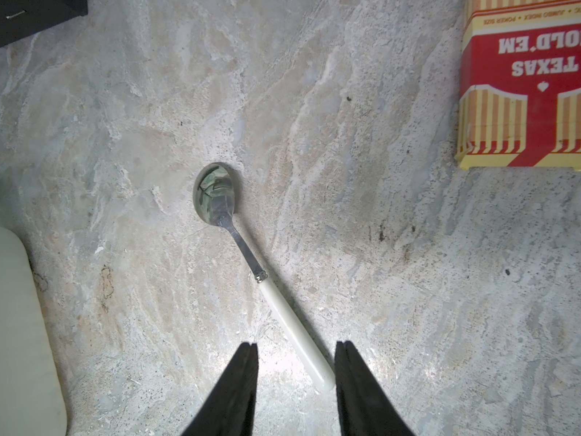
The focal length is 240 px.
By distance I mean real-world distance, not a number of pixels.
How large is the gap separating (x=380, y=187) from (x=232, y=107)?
125mm

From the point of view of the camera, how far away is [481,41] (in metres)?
0.129

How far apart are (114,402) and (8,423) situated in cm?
7.4

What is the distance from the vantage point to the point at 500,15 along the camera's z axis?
0.126m

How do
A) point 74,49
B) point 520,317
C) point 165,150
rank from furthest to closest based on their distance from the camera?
1. point 74,49
2. point 165,150
3. point 520,317

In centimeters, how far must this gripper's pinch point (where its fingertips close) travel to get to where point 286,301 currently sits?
7.8

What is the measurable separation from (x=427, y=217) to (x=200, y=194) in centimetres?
16.1

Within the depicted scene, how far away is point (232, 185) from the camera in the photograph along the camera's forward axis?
0.186 metres

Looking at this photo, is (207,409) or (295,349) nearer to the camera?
(207,409)

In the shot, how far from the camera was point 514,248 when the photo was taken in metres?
0.143

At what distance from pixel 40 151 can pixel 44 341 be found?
0.566 feet

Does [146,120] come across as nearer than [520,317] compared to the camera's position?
No

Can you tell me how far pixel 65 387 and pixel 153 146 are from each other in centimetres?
23.5

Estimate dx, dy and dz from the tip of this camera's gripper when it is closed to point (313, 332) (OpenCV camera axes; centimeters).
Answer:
(1.6, 2.6, 7.9)

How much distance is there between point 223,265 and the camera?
7.58 inches

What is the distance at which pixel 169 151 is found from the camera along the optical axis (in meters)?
0.205

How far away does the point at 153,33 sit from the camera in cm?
20.8

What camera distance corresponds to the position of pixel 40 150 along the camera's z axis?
9.49 inches

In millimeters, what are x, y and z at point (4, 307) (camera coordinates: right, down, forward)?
(-257, 75, 219)

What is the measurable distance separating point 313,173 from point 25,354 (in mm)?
298

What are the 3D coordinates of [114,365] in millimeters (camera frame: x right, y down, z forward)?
(-159, 124, 222)

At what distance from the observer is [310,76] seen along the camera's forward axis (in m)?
0.174

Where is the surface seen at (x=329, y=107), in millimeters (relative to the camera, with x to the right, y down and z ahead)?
(27, -73, 170)

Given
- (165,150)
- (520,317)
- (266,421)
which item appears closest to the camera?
(520,317)

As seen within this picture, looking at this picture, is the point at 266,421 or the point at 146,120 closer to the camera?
the point at 266,421

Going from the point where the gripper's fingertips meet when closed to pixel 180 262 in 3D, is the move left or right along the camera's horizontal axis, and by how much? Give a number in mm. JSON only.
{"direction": "left", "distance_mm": 92}

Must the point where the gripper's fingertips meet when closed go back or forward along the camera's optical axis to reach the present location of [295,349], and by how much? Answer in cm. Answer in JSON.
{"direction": "forward", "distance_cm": 7.6}
